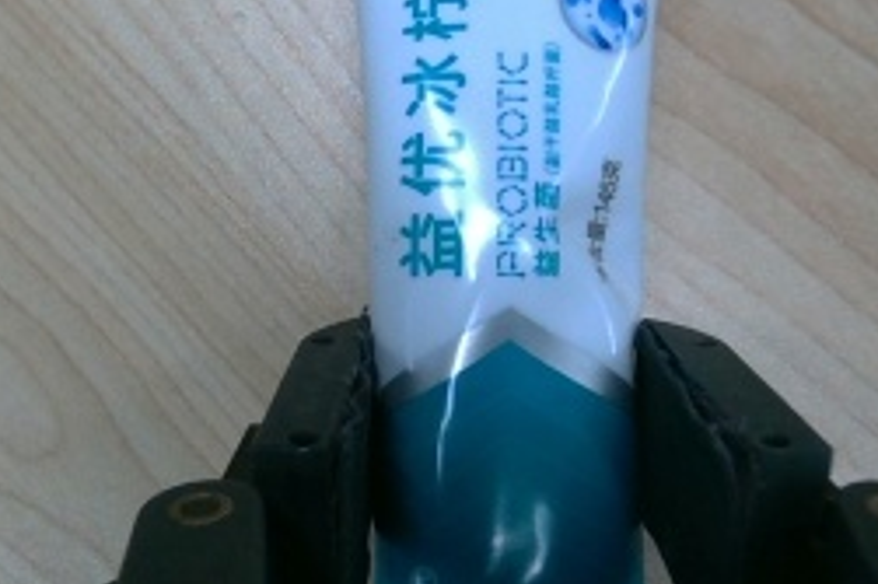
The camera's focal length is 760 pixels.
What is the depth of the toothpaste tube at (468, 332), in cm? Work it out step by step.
Actual size ≈ 2.9 cm
Edge pixels: (376, 332), (631, 332)
Size in the image = 631 - 376 = 255 px
Distance from the camera = focal length · actual size / size in the image = 760 · 2.9 / 255 = 8.6 cm
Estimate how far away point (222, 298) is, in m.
0.111
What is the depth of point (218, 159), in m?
0.111
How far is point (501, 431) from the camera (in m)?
0.081
